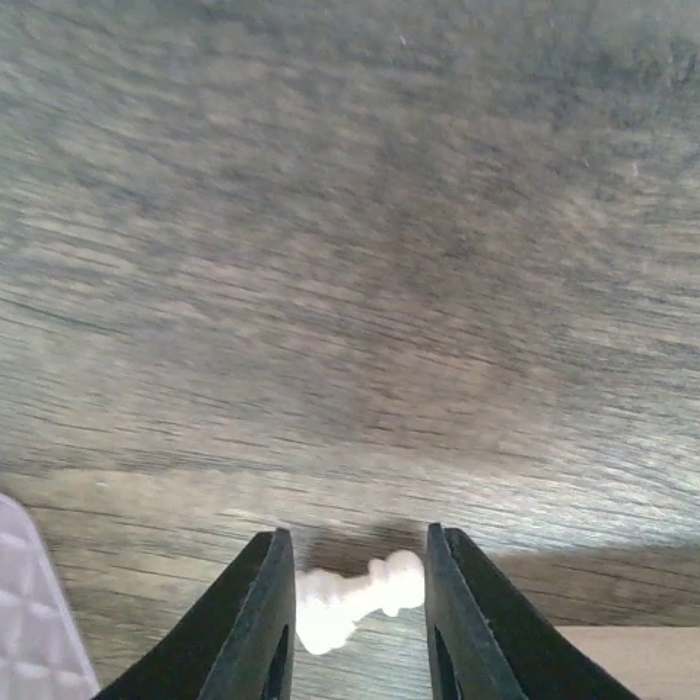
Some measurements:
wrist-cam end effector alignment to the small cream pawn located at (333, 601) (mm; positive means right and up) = (-6, -28)
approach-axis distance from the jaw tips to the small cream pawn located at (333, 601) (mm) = 17
